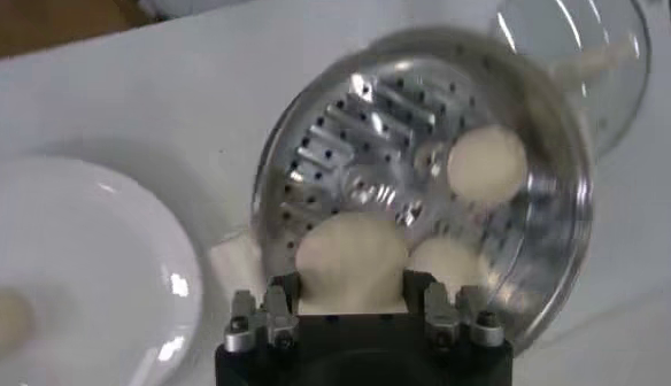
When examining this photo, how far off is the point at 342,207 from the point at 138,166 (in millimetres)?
270

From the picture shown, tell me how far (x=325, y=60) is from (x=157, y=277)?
0.35 meters

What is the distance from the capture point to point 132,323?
0.47m

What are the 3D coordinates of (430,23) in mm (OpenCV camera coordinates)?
(128, -229, 510)

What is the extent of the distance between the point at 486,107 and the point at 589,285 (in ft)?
1.46

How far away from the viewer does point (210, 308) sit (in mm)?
497

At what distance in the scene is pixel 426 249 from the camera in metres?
0.36

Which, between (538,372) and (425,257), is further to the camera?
(538,372)

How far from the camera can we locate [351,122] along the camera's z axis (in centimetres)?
35.8

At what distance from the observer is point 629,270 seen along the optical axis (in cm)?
63.7

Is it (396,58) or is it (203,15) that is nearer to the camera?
(396,58)

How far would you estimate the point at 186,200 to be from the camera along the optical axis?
477mm

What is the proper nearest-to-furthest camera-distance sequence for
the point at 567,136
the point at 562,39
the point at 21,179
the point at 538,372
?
the point at 567,136 < the point at 21,179 < the point at 562,39 < the point at 538,372

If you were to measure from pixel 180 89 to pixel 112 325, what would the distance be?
30.5 cm

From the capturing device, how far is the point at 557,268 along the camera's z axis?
0.35 meters

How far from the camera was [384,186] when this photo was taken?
0.37 metres

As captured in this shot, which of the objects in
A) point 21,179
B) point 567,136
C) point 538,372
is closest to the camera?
point 567,136

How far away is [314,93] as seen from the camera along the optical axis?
0.33 m

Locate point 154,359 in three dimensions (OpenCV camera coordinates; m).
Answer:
(-0.229, 0.210, 0.476)

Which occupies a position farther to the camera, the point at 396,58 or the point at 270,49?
the point at 270,49

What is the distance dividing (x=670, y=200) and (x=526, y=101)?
500 millimetres

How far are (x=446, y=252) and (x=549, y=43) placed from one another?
39.0cm

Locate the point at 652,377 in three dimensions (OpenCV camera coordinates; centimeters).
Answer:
(58.4, 34.0, 67.4)
